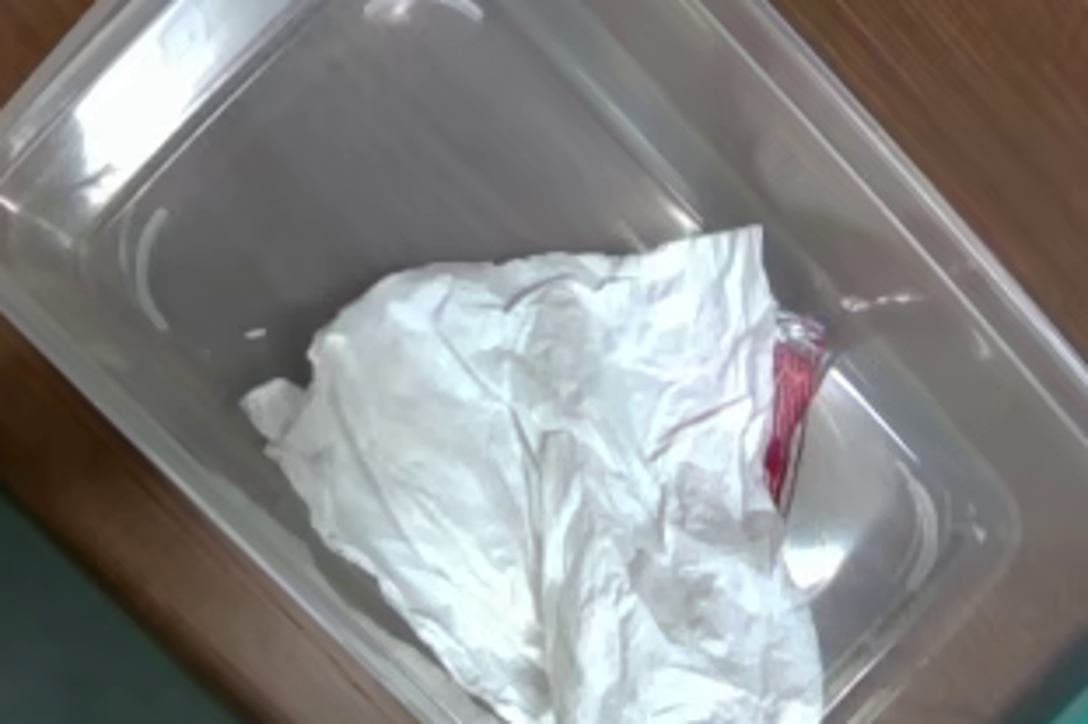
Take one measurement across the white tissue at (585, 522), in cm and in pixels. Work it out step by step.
Physical size ≈ 13.3 cm
Endpoints: (342, 552), (773, 499)
Size in the image = √((773 − 342)² + (552 − 499)²) = 434 px
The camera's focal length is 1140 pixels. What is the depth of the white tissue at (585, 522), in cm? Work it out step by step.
Depth = focal length × physical size ÷ size in the image = 1140 × 13.3 ÷ 434 = 34.9 cm
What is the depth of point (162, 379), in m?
0.368
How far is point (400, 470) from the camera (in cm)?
33.0
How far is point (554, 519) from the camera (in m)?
0.332
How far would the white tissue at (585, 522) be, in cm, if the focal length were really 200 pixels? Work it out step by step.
Depth = focal length × physical size ÷ size in the image = 200 × 13.3 ÷ 434 = 6.1 cm
